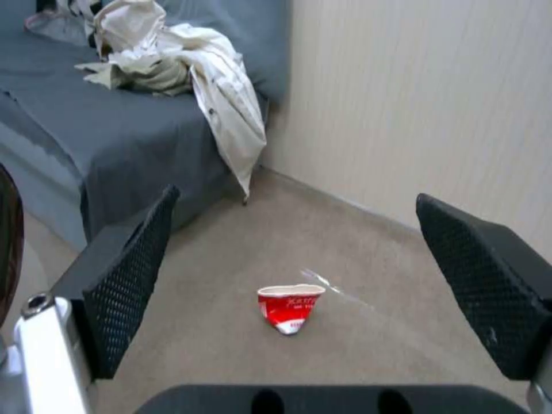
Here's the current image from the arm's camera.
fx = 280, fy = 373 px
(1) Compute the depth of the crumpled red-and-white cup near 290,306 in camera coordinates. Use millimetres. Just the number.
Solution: 645
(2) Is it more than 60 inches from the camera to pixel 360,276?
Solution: no
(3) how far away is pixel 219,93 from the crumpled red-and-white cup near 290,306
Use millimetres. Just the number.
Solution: 521
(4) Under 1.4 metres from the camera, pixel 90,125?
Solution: yes
